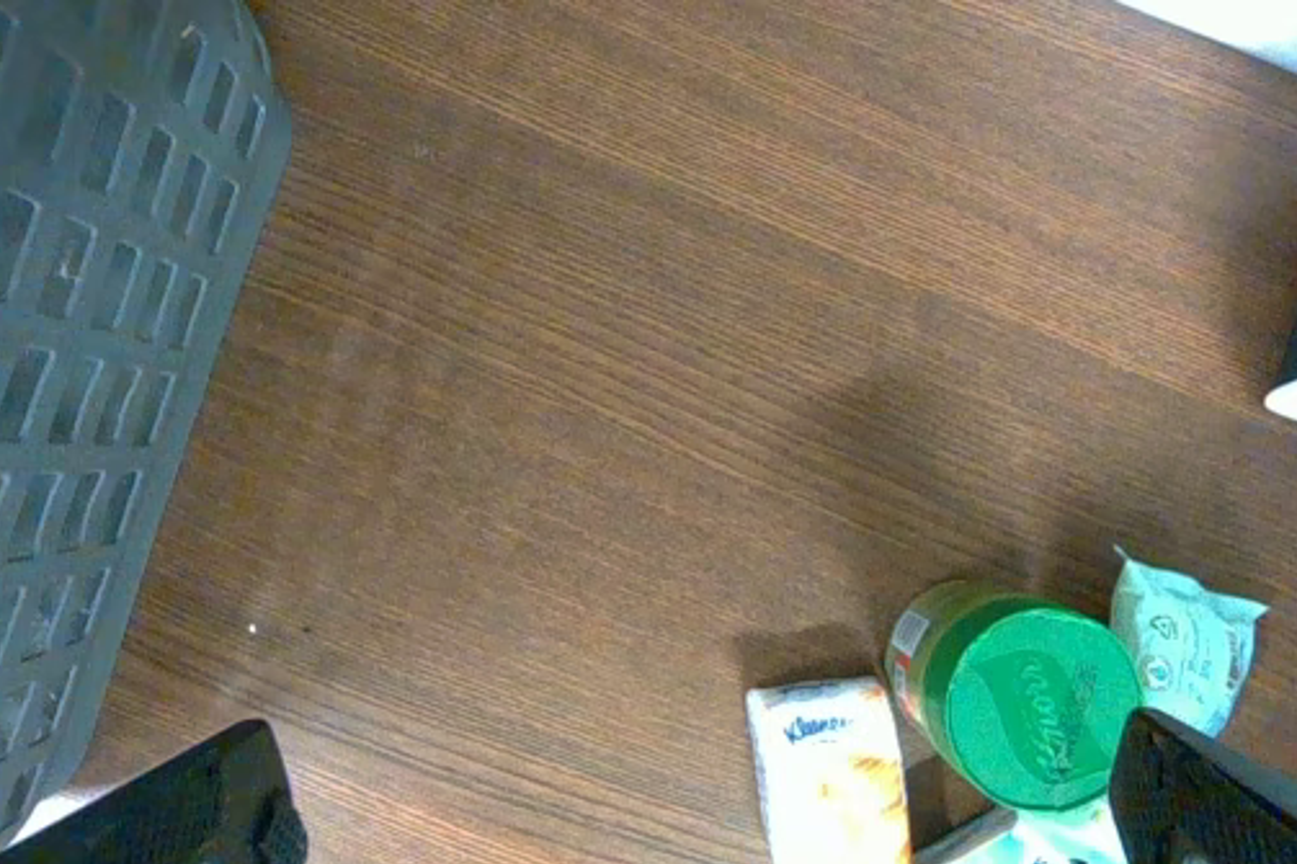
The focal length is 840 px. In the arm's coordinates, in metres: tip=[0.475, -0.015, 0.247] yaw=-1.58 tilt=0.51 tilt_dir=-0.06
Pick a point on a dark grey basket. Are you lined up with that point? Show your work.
Dark grey basket: pixel (88, 125)
Spot straight below the gripper: (687, 582)
Error right in the picture ≈ -0.164 m
Error up in the picture ≈ 0.133 m
Picture right, in the arm's axes = (cos(yaw), sin(yaw)) = (cos(-1.58), sin(-1.58)) = (-0.009, -1.000)
Picture up, in the arm's axes = (-sin(yaw), cos(yaw)) = (1.000, -0.009)
Move = error right × picture right + error up × picture up = -0.164 × (-0.009, -1.000) + 0.133 × (1.000, -0.009) = (0.134, 0.163) m
Goal = tip + move = (0.475, -0.015) + (0.134, 0.163) = (0.609, 0.148) m
Length of the move = √(0.134² + 0.163²) = 0.211 m
Lined up (within 0.02 m)? 0.211 ≥ 0.02, so no
